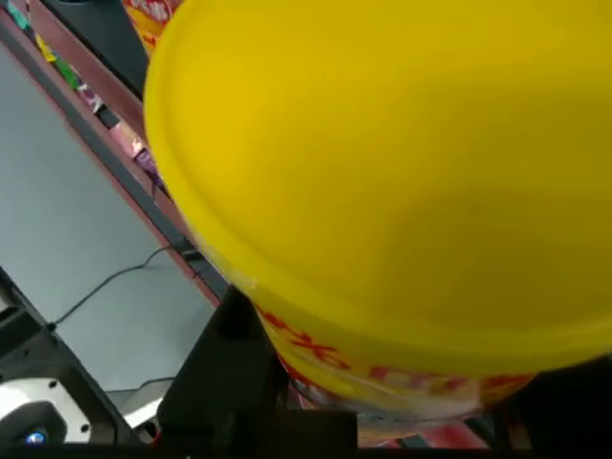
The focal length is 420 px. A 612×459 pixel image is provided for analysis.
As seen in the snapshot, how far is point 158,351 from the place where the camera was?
1.29 meters

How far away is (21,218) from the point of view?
1413 millimetres

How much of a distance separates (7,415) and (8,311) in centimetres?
10.8

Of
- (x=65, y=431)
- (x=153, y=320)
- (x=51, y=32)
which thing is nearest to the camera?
(x=65, y=431)

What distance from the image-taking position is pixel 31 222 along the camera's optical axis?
1421mm

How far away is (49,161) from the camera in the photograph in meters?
1.51

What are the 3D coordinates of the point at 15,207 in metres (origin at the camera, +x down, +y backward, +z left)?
(-0.071, -1.421, 0.924)

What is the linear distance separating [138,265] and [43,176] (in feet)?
1.51

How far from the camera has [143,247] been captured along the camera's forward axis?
140.1 centimetres

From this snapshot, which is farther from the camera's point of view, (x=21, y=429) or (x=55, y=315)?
(x=55, y=315)

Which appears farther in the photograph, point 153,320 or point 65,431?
point 153,320

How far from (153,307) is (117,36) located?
100.0 cm

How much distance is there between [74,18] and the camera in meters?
0.53

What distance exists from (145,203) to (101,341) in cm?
44.4

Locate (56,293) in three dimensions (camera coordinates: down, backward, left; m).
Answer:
(0.200, -1.361, 0.766)

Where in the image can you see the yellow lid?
[450, 179]

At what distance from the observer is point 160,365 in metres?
1.27

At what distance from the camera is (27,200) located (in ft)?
4.73
